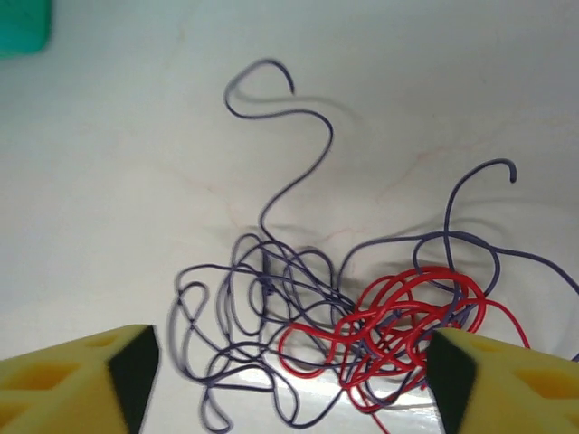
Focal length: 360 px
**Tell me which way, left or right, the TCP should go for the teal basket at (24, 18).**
Left

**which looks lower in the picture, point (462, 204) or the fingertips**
The fingertips

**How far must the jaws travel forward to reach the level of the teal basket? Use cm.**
Roughly 21.1 cm

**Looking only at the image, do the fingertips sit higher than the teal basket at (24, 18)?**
No

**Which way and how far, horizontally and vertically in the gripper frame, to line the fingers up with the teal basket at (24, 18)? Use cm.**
Left: 18.7 cm, up: 8.5 cm

